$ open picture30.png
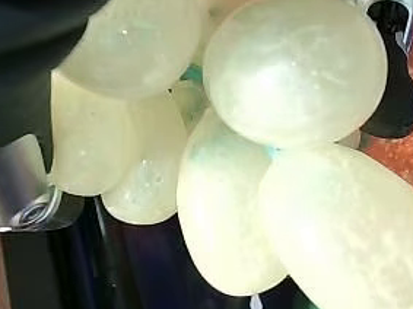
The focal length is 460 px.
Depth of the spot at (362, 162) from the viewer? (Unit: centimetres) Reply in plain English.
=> Maybe 8.6 centimeters.
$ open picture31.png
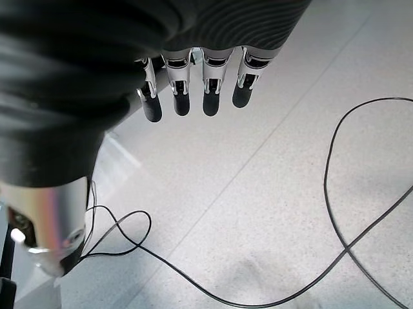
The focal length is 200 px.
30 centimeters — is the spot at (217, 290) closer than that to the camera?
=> Nope.
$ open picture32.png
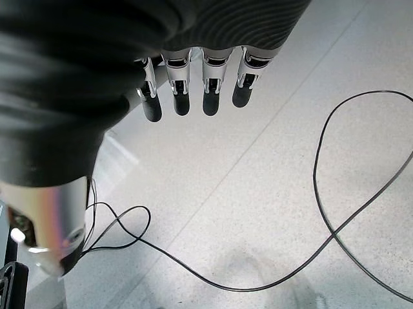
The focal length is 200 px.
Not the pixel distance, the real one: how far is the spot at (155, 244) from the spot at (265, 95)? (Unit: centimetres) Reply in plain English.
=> My estimate is 63.2 centimeters.
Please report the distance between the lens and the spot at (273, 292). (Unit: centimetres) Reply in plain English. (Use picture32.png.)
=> It's about 39.2 centimeters away.
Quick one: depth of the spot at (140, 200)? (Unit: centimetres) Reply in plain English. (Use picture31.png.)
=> Looks like 69.8 centimeters.
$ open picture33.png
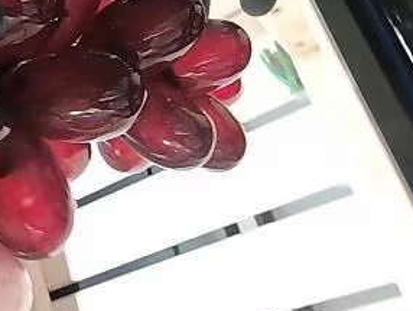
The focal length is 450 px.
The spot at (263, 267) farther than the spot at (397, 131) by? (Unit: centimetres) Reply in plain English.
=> Roughly 14.5 centimeters farther from the camera.
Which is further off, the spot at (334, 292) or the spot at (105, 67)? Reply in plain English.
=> Farther: the spot at (334, 292)
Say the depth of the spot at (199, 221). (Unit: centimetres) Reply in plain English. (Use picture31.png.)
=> The spot at (199, 221) sits about 55.7 centimeters away.
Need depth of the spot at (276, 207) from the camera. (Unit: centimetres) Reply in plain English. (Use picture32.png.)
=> I'd estimate 50.2 centimeters.
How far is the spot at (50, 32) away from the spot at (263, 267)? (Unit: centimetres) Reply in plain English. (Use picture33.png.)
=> About 30.6 centimeters.
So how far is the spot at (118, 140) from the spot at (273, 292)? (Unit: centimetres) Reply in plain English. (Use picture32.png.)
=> Somewhere around 89.6 centimeters.
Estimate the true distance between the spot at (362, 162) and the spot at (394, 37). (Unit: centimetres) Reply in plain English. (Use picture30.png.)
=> Roughly 4.5 centimeters.
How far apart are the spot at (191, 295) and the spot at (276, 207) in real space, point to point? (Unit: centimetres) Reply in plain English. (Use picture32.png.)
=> Just about 28.1 centimeters.
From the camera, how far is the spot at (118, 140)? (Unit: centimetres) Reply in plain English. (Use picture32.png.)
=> 101.3 centimeters, roughly.
